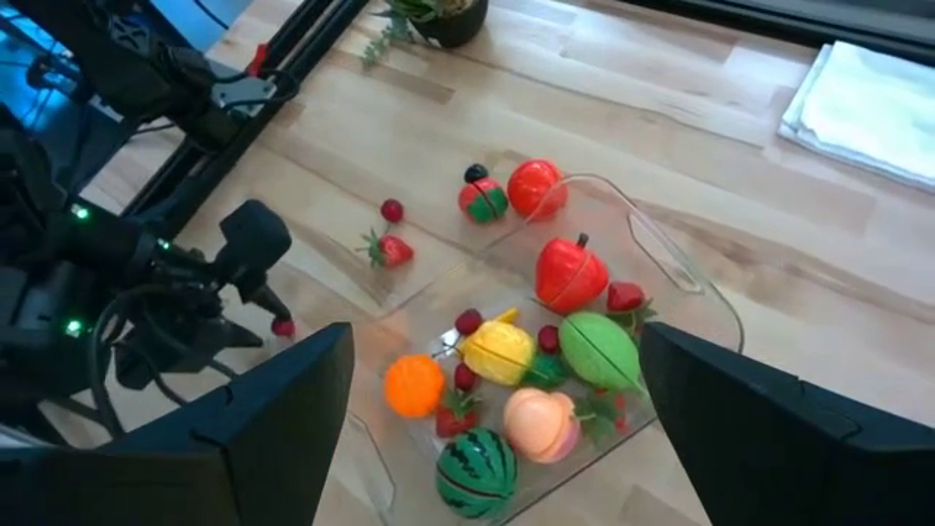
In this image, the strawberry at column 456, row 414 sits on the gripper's left.
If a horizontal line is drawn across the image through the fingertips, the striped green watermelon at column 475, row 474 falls below it.
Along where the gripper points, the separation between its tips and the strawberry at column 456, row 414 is 8.6 inches.
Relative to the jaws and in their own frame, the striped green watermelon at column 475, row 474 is 0.1 inches to the left, 7.8 inches down and 6.4 inches forward.
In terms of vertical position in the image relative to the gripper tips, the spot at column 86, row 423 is further down.
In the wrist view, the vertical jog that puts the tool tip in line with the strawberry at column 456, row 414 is 7.6 inches down.
